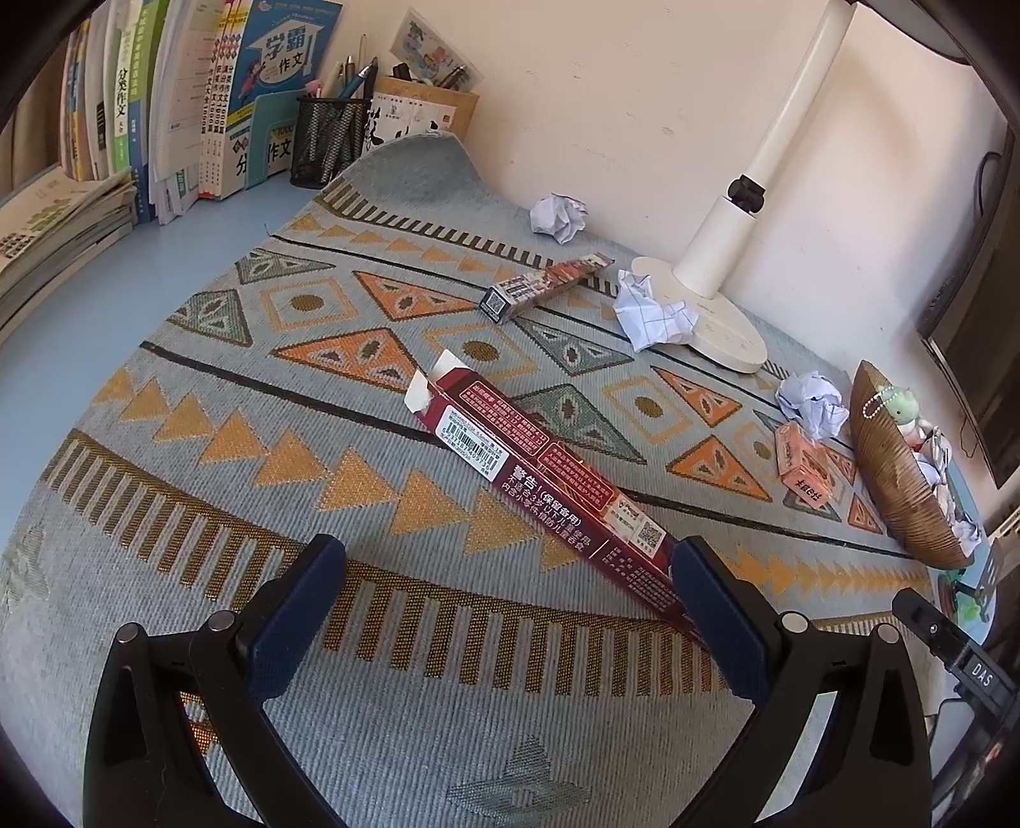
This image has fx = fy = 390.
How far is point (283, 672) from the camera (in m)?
0.061
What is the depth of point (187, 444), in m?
0.114
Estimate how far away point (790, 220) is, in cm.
31.6
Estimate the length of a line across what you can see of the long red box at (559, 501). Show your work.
True size ≈ 2.8 cm
Edges: (541, 523), (588, 466)
Size in the image = √((588 − 541)² + (523 − 466)²) = 74 px
